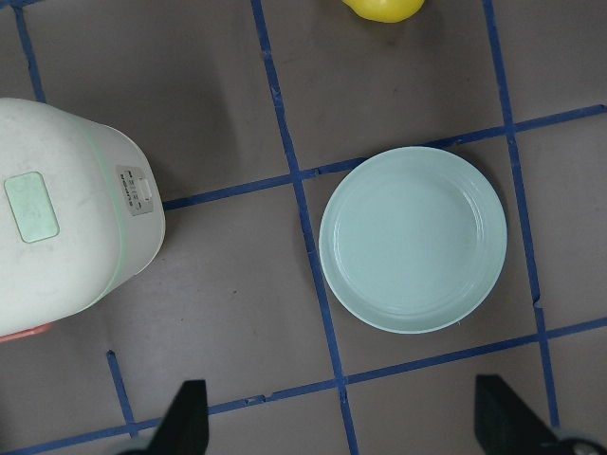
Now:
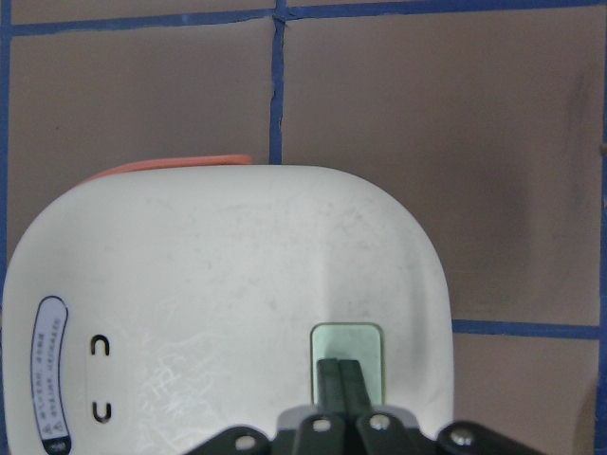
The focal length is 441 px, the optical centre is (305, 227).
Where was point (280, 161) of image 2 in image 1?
hidden
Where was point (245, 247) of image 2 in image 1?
out of view
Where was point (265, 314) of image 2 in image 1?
out of view
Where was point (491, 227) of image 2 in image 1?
[206, 124]
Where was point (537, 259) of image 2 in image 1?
[241, 139]
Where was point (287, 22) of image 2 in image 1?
[23, 7]
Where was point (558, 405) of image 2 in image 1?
[279, 231]
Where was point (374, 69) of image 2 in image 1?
[96, 30]
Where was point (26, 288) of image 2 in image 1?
out of view
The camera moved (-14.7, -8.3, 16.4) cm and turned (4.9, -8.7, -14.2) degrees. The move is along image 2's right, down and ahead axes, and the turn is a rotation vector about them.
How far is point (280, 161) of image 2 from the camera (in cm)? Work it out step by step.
Same point in image 1: hidden, so can't triangulate
Depth ≈ 35.2 cm
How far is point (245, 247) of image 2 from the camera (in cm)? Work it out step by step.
Same point in image 1: out of view, so can't triangulate
Depth ≈ 16.1 cm
